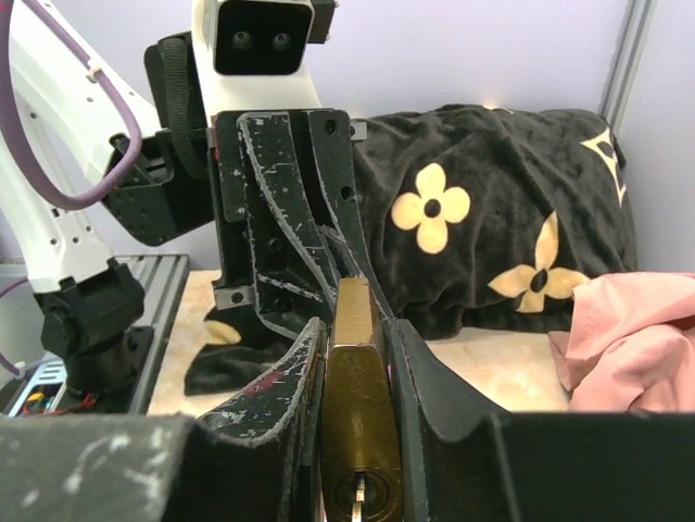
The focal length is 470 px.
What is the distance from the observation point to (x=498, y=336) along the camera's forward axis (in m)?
0.652

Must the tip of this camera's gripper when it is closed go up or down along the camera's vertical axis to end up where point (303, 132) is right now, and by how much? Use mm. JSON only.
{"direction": "up", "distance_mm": 81}

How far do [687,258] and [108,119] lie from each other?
743mm

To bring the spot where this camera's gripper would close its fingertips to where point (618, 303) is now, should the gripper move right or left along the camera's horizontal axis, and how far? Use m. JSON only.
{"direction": "right", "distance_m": 0.269}

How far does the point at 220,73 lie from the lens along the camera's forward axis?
22.1 cm

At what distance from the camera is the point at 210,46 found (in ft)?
0.705

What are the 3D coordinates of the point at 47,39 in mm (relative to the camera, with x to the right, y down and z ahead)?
(-216, -160, 353)

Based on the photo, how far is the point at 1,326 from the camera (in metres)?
0.640

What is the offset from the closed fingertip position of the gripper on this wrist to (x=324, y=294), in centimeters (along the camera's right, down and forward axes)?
(-1.6, -0.8, 4.8)

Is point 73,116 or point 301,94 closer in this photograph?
point 301,94

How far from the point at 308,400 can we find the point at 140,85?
28.15 inches

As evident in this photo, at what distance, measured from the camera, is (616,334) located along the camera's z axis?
44.0cm

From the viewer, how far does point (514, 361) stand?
1.990 ft

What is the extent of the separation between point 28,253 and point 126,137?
20.0 centimetres

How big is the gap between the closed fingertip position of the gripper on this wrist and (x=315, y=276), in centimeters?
5.5

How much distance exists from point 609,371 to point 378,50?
553mm

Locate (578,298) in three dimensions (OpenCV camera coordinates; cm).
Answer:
(23.8, 3.8, 46.6)

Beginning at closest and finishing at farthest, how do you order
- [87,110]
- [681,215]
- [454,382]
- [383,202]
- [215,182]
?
1. [454,382]
2. [215,182]
3. [87,110]
4. [383,202]
5. [681,215]

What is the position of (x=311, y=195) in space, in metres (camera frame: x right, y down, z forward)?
(-0.016, -0.030, 0.219)

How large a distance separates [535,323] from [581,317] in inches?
8.07

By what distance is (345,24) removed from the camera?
68.8 cm

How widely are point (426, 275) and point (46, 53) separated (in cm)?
42.8

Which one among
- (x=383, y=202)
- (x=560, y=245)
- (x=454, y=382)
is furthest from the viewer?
(x=560, y=245)

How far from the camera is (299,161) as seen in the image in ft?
0.720

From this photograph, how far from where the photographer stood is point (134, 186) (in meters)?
0.319

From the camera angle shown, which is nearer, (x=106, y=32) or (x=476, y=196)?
(x=476, y=196)
